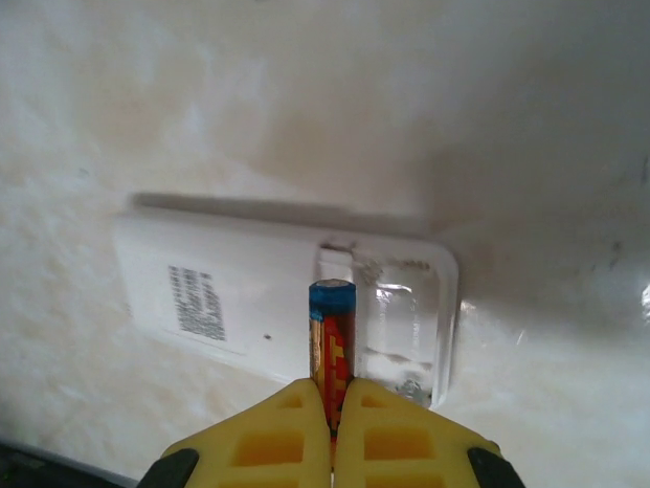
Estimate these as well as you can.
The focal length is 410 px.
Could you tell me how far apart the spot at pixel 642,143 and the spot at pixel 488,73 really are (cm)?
Best guess: 3.6 centimeters.
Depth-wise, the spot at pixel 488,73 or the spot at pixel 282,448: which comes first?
Looks like the spot at pixel 282,448.
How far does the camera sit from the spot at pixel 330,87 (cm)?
Somewhere near 11.4 centimeters.
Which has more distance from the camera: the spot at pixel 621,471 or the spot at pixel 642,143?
The spot at pixel 621,471 is the more distant one.
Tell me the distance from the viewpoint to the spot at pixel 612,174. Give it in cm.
Approximately 9.1 centimeters.
